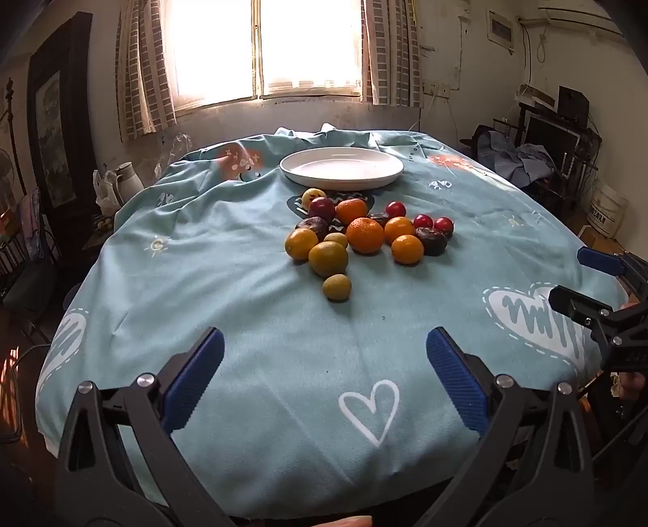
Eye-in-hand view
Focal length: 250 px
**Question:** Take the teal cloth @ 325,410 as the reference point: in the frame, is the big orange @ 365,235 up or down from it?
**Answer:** up

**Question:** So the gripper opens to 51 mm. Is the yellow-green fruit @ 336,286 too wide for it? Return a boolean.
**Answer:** false

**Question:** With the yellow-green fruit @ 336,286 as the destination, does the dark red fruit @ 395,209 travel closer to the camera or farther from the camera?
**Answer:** closer

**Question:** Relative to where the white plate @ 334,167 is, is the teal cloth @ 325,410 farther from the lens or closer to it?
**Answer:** closer

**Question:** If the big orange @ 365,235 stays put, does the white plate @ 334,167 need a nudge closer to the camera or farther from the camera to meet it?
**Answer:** closer

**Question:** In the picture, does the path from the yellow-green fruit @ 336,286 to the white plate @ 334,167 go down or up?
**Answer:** up

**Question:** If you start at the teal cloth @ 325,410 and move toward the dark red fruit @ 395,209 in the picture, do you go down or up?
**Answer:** up

